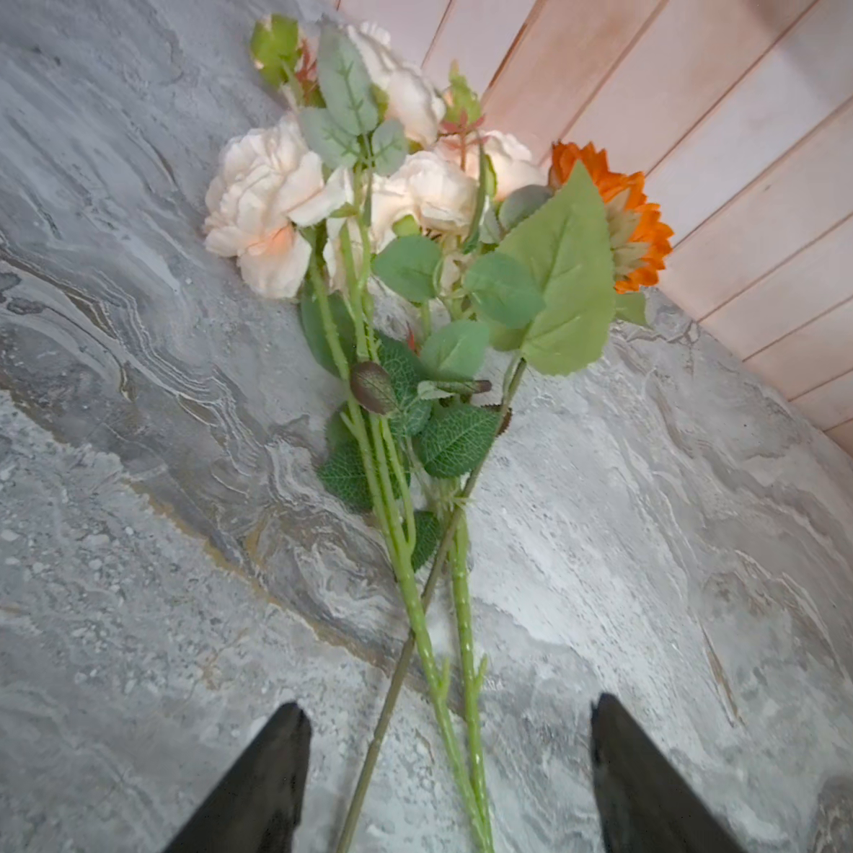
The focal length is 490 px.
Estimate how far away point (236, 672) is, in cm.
16.9
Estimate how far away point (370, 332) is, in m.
0.213
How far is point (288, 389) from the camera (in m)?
0.216
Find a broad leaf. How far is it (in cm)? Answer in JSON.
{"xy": [453, 352], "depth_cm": 23.2}
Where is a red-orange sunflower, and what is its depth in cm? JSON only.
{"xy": [640, 236], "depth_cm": 28.9}
